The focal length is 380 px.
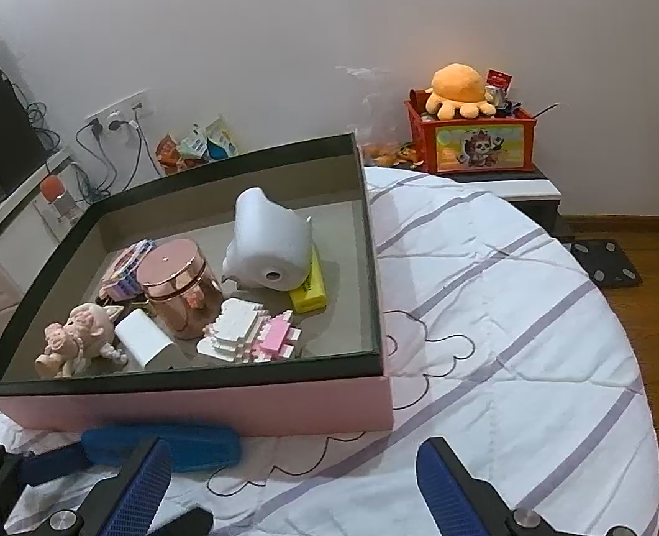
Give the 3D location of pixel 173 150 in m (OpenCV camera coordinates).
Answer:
(-0.475, -0.390, 1.105)

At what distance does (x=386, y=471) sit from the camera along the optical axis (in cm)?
15.7

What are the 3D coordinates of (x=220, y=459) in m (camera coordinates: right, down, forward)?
(-0.053, 0.093, 0.166)

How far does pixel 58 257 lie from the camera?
29.5 cm

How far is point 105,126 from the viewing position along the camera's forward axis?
1.080m

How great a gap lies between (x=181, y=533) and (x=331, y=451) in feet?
0.267

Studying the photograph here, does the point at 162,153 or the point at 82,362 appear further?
the point at 162,153

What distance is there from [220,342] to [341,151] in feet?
0.664

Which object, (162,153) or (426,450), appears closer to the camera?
(426,450)

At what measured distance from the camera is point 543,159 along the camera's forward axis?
1165 millimetres

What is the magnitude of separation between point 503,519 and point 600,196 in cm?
160.8

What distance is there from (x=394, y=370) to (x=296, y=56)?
1056 millimetres

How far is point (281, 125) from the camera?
1.139 metres

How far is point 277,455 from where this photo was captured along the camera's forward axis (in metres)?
0.173

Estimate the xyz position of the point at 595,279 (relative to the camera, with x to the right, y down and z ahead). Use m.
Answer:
(0.952, -0.011, 1.132)

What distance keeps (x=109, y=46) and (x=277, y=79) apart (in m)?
0.553

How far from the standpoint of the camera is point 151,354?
185mm

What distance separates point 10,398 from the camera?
0.589ft

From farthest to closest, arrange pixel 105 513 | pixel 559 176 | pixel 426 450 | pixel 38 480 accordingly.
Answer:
pixel 559 176 > pixel 38 480 > pixel 426 450 > pixel 105 513

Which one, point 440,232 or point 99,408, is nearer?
point 99,408

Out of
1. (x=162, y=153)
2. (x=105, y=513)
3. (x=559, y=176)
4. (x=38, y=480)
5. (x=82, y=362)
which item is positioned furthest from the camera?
(x=559, y=176)

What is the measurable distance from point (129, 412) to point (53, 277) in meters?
0.196

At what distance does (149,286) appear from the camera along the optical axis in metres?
0.213
